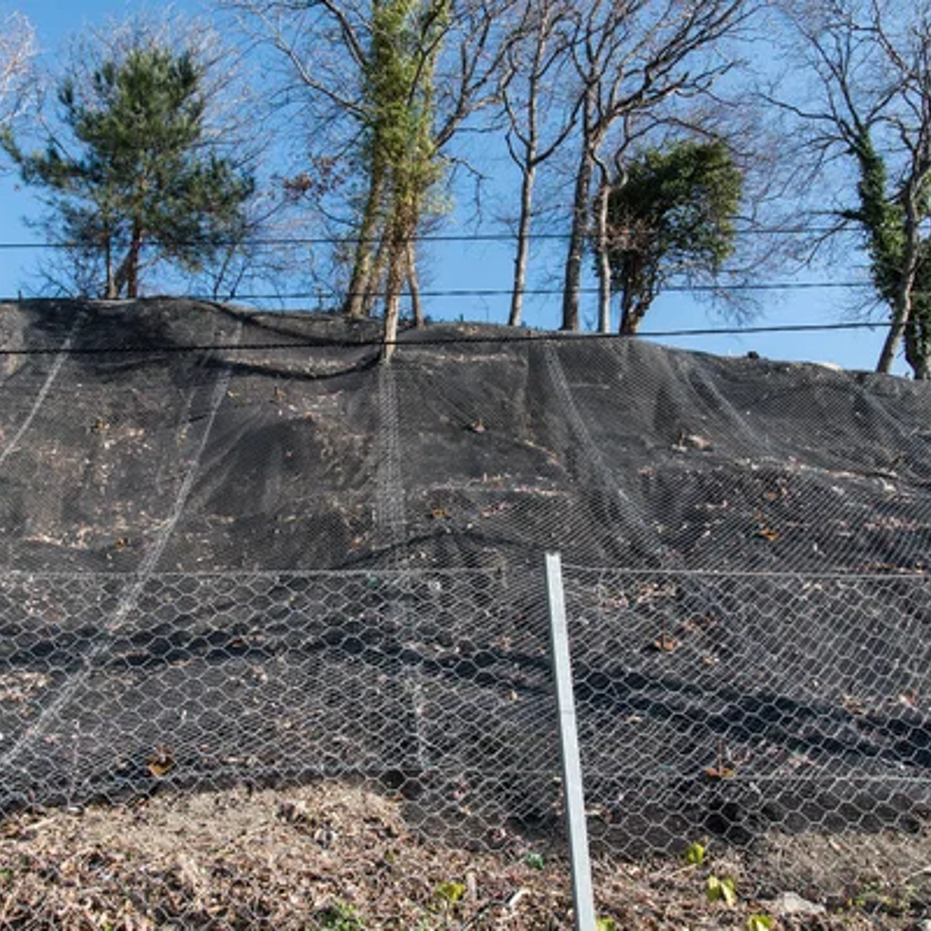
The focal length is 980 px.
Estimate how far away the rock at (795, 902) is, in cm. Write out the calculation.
Edges: (764, 904), (822, 904)
True span ≈ 18.1 cm
Span in the image = 822 - 764 = 58 px
Distance from the camera = focal length * true span / span in the image = 980 * 18.1 / 58 = 305.8 cm
